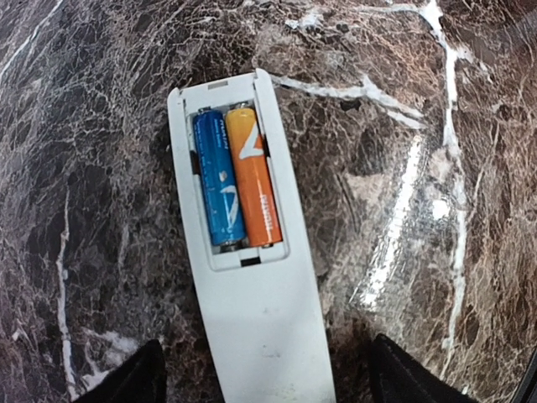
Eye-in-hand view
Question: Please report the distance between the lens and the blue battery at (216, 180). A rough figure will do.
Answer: 9cm

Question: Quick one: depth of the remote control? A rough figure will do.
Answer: 8cm

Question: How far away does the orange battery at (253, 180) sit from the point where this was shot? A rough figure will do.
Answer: 8cm

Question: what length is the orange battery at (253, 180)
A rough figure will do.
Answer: 4cm

